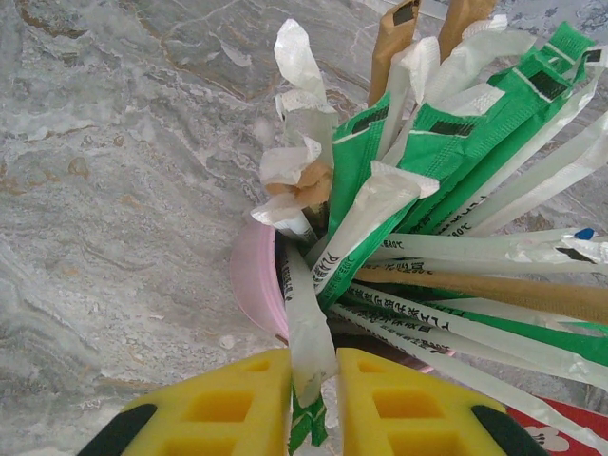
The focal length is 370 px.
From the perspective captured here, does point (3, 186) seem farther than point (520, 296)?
Yes

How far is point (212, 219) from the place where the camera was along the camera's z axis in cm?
29.0

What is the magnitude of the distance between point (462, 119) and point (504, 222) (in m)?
0.090

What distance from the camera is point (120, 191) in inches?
10.82

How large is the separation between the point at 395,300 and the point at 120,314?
0.651 ft

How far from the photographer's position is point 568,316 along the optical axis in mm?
119

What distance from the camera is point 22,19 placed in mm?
276

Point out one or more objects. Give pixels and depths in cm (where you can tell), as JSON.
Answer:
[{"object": "white-wrapped stick", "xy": [309, 323], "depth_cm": 10.1}, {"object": "pink cup", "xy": [255, 275]}]

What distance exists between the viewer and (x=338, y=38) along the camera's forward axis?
0.351 m

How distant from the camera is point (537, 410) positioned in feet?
0.370

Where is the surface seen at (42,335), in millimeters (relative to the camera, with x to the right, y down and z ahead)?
(-178, 72, 246)

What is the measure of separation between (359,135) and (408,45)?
52 millimetres

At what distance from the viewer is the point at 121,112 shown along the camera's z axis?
28.4 cm

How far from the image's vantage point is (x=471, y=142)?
11.7cm

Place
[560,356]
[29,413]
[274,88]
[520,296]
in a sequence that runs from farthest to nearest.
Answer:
[274,88], [29,413], [520,296], [560,356]

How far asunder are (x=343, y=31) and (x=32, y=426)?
0.396m

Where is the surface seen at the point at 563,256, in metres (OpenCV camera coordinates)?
(0.069, 0.008, 0.099)

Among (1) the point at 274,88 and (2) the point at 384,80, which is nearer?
(2) the point at 384,80
